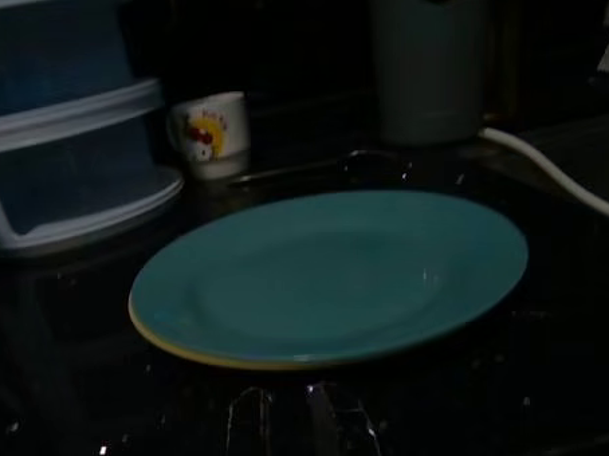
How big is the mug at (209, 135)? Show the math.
Real span: about 8.5 cm
Endpoints: (203, 99), (216, 177)
Span in the image = sqrt((216 - 203)^2 + (177 - 99)^2) = 79 px
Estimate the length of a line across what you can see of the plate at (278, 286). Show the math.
Real span: about 20.9 cm
Endpoints: (128, 308), (527, 251)
Span in the image = sqrt((527 - 128)^2 + (308 - 251)^2) = 403 px
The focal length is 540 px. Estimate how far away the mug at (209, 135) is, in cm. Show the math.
Depth = focal length * real span / span in the image = 540 * 8.5 / 79 = 58.1 cm
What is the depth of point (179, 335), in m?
0.269
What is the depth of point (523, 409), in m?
0.204
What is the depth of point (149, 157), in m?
0.637
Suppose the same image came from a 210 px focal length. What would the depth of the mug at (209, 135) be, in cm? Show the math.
Depth = focal length * real span / span in the image = 210 * 8.5 / 79 = 22.6 cm
